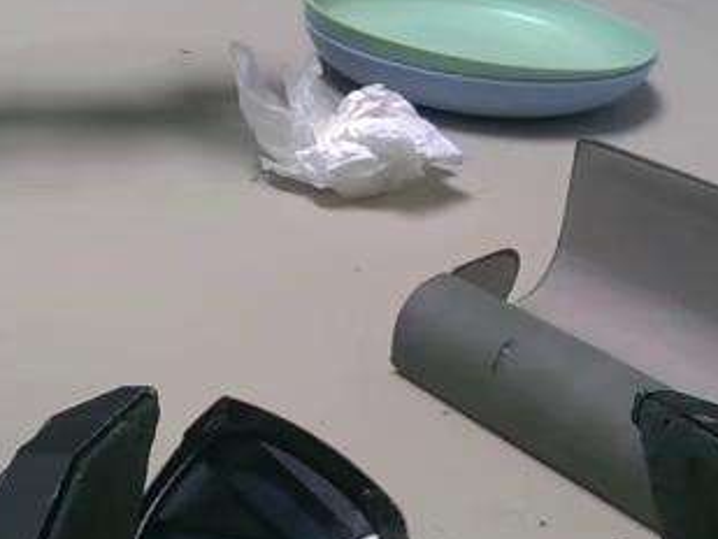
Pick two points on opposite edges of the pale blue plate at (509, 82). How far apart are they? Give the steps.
Real size: about 14.8 cm
Edge pixels: (324, 61), (624, 96)
Apparent size = sqrt((624 - 324)^2 + (96 - 61)^2) = 302 px
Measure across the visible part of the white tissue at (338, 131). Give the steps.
Real size: about 7.8 cm
Edge pixels: (240, 99), (431, 162)
Apparent size = sqrt((431 - 240)^2 + (162 - 99)^2) = 201 px
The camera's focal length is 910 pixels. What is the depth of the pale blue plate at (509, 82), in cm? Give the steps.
Depth = focal length * real size / apparent size = 910 * 14.8 / 302 = 44.6 cm
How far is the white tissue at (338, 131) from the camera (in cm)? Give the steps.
Depth = focal length * real size / apparent size = 910 * 7.8 / 201 = 35.3 cm
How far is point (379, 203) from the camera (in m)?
0.354
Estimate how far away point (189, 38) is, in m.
0.511
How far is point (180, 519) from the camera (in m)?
0.192
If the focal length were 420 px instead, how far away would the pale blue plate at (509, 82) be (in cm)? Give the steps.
Depth = focal length * real size / apparent size = 420 * 14.8 / 302 = 20.6 cm
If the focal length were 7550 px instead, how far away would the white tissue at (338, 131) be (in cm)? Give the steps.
Depth = focal length * real size / apparent size = 7550 * 7.8 / 201 = 293.0 cm
